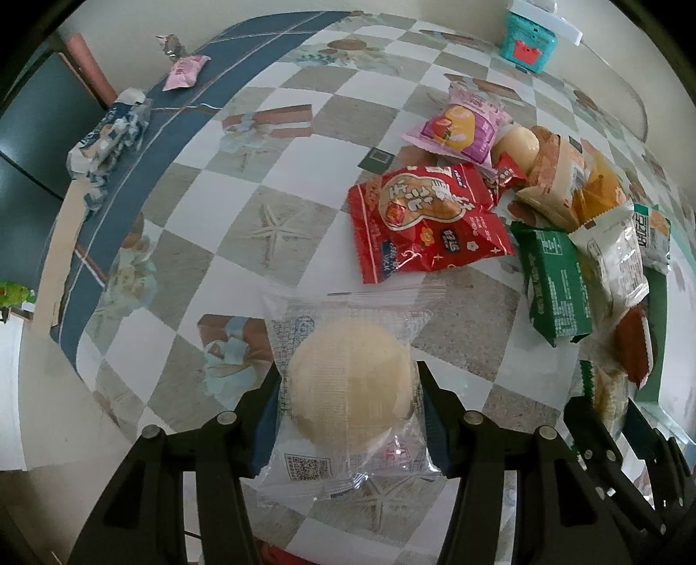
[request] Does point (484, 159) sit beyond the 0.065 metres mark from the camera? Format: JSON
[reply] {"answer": true}
